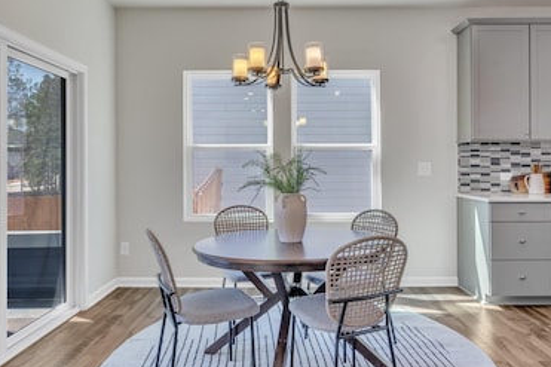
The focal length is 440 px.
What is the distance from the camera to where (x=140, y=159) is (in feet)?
14.4

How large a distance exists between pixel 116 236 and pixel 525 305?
3766mm

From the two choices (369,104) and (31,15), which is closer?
(31,15)

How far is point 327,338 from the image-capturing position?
3082mm

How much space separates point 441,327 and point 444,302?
26.2 inches

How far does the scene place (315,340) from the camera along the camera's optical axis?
3.02m

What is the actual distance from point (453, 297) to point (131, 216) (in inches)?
123

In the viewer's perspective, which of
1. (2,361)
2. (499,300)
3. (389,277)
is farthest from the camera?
(499,300)

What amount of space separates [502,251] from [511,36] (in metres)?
1.92

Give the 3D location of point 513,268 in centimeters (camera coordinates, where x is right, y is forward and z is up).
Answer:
(201, 371, -71)

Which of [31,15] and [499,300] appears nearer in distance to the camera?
[31,15]

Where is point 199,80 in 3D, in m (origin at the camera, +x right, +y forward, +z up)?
(-0.74, 4.38, 1.02)

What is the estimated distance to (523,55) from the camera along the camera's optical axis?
3.90 meters

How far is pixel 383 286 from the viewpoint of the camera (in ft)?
6.94

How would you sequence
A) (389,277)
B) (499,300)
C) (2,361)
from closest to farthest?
1. (389,277)
2. (2,361)
3. (499,300)

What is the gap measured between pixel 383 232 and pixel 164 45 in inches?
111

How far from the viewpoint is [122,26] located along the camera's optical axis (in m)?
4.33

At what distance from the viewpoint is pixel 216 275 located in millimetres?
4361

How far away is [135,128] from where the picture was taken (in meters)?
4.38

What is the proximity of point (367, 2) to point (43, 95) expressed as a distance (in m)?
2.89

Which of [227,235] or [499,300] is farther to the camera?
[499,300]

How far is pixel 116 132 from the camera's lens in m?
4.38

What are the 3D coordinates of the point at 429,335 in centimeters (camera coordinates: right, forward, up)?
(108, 310, -105)
